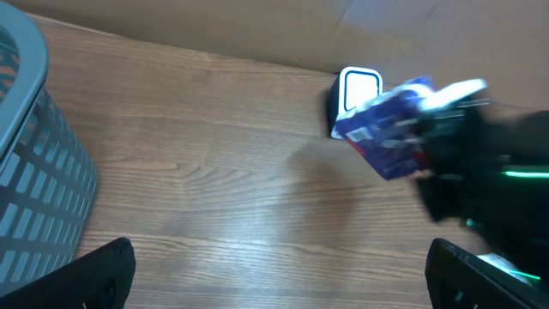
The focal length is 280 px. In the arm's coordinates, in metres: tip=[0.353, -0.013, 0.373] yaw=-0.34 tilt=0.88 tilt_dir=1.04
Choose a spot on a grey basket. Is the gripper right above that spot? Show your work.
Grey basket: at (48, 170)
Where the gripper would land: (221, 269)
Gap right in the image ≈ -0.192 m
Gap up in the image ≈ 0.089 m
Image right, in the arm's axes = (cos(yaw), sin(yaw)) = (cos(-0.34), sin(-0.34)) = (0.943, -0.333)
Image up, in the arm's axes = (-sin(yaw), cos(yaw)) = (0.333, 0.943)
Move = gap right × image right + gap up × image up = -0.192 × (0.943, -0.333) + 0.089 × (0.333, 0.943) = (-0.151, 0.148) m
Target = tip + move = (0.353, -0.013) + (-0.151, 0.148) = (0.202, 0.135) m
Length of the move = √((-0.151)² + 0.148²) = 0.211 m
Lined up (within 0.02 m)? 0.211 ≥ 0.02, so no
